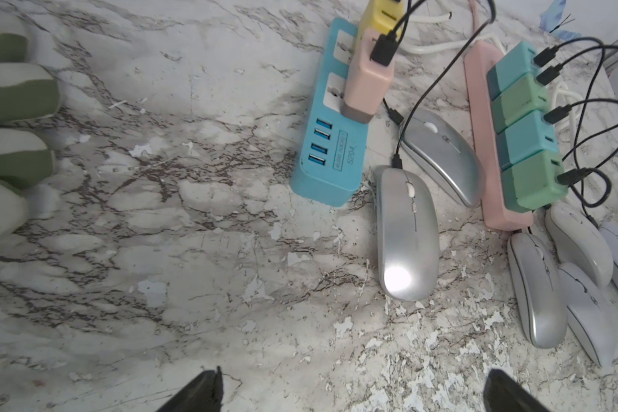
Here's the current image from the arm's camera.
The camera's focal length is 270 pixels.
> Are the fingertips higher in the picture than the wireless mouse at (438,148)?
No.
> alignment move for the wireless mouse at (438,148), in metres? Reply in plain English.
Jog 0.089 meters to the right and 0.033 meters up.
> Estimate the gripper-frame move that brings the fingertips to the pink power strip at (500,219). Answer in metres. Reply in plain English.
Measured from the fingertips in the gripper frame, the pink power strip at (500,219) lies 0.157 meters to the right, 0.029 meters down and 0.188 meters forward.
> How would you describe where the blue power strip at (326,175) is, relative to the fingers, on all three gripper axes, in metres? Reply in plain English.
Move the gripper 0.015 meters to the left, 0.031 meters up and 0.130 meters forward.
